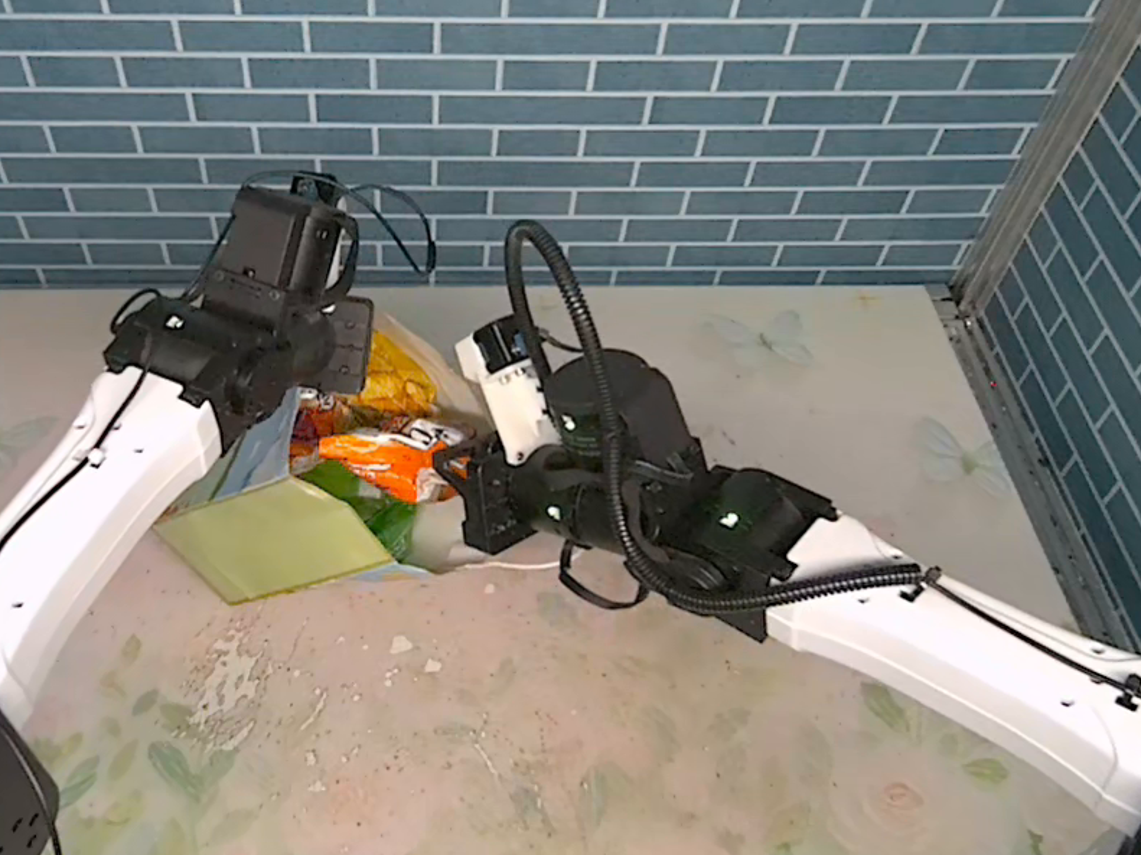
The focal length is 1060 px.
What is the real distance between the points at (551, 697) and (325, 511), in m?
0.304
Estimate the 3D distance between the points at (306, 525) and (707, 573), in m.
0.317
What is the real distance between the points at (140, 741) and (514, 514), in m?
0.426
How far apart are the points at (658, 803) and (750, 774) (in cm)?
8.5
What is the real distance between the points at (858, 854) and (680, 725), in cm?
16.5
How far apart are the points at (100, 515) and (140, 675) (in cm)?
48.8
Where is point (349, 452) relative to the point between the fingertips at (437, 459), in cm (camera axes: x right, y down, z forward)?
-6.3, -0.6, -1.7
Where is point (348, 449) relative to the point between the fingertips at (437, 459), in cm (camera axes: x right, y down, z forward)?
-6.4, -0.8, -1.7
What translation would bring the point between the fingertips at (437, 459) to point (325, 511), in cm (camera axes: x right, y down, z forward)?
-8.2, 3.7, -0.7
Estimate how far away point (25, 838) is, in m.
0.493
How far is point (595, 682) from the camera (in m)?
0.938
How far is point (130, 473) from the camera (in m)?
0.519
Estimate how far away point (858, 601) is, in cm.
51.9
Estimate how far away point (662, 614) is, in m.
0.981
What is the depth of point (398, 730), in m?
0.907
